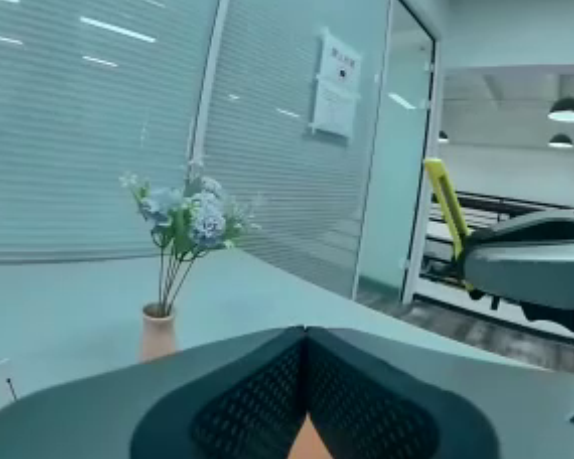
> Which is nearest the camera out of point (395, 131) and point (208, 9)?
point (208, 9)
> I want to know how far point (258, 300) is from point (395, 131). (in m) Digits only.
1.764
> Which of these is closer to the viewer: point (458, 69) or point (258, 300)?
point (258, 300)
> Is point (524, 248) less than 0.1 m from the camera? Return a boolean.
false
